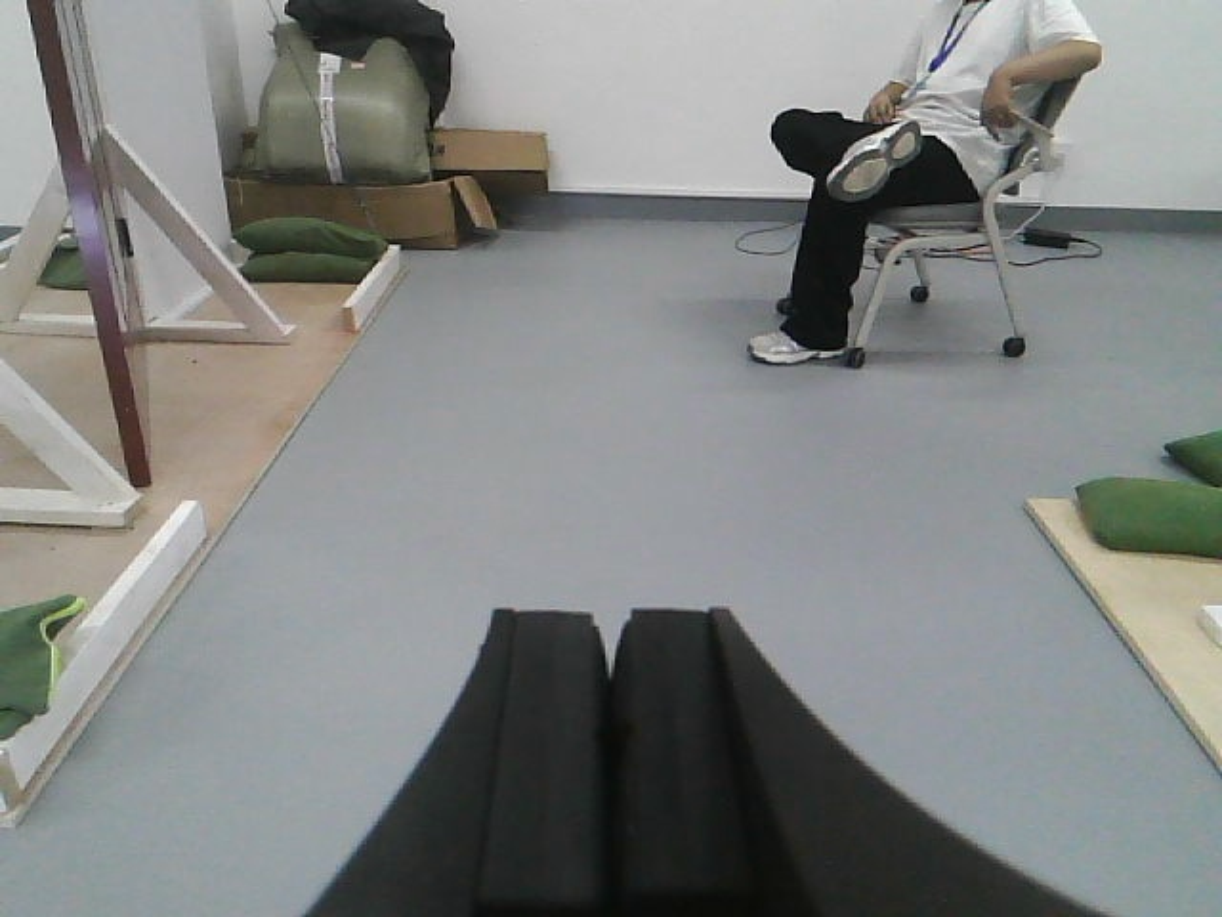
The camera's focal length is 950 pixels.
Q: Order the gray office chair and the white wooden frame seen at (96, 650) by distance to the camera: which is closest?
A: The white wooden frame is nearer the lens.
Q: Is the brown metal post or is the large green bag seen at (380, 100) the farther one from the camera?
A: the large green bag
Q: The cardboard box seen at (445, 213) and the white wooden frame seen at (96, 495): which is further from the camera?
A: The cardboard box is the farther one.
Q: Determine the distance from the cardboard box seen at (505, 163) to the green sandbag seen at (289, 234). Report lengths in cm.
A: 95.5 cm or so.
